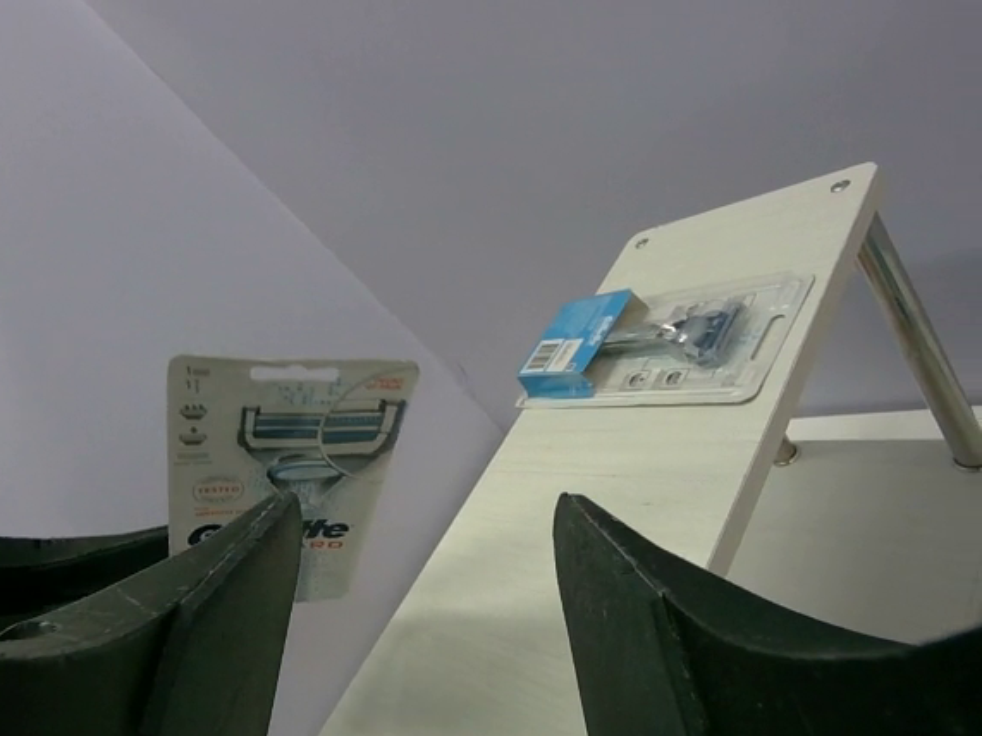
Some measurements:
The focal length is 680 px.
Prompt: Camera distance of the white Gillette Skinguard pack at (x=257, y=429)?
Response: 287mm

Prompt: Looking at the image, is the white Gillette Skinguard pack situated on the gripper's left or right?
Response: left

